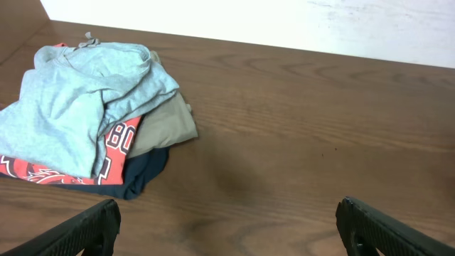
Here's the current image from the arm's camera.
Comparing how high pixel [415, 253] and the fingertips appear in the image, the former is lower.
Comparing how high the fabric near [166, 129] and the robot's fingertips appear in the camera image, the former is higher.
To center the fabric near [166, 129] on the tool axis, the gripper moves 111 millimeters to the left and 109 millimeters down.
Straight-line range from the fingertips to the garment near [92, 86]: 309 millimeters.
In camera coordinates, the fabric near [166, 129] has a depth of 409 millimeters.
